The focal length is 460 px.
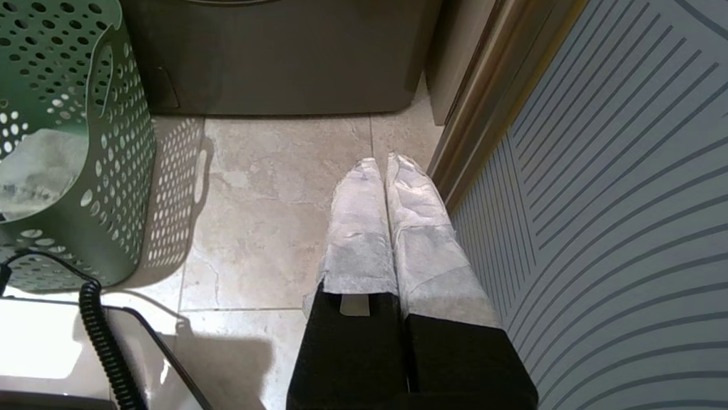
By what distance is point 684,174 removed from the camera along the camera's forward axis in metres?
0.22

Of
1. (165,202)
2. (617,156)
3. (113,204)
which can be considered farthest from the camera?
(165,202)

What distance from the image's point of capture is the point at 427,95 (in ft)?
3.18

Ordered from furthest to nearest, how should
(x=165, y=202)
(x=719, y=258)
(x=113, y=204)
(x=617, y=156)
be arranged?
(x=165, y=202) → (x=113, y=204) → (x=617, y=156) → (x=719, y=258)

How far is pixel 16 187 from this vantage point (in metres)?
0.64

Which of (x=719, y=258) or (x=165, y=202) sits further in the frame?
(x=165, y=202)

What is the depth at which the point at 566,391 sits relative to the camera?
0.31m

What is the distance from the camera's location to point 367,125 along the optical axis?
3.034ft

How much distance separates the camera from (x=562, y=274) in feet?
1.04

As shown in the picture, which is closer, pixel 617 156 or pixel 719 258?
pixel 719 258

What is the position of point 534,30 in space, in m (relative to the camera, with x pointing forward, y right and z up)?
(0.313, 0.116, 0.120)

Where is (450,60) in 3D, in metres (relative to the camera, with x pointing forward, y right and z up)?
(0.814, 0.152, 0.259)

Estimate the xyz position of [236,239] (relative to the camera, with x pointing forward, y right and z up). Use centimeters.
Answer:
(78.7, -22.2, -5.7)

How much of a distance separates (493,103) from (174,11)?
20.39 inches

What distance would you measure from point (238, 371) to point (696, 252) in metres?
0.63

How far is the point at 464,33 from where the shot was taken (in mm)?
750

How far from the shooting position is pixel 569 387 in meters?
0.31

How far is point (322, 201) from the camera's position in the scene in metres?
0.84

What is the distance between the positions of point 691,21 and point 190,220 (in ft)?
2.45

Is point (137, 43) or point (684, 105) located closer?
point (684, 105)

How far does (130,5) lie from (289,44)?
0.785 ft

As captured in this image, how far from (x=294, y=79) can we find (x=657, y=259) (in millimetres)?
679

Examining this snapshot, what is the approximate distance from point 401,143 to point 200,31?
1.383 ft
